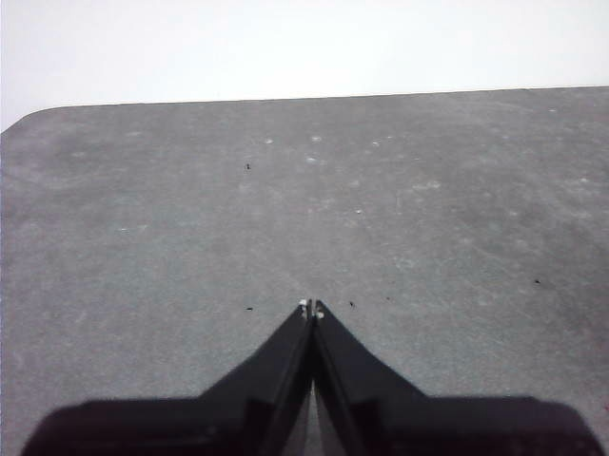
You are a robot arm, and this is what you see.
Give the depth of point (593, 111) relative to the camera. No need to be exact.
27 inches
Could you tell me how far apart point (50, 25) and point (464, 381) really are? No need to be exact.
28 inches
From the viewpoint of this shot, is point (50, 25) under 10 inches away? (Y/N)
N
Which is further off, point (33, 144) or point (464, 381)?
Point (33, 144)
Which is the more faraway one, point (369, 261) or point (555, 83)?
Point (555, 83)
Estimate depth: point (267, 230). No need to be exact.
16 inches
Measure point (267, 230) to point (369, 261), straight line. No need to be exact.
4 inches
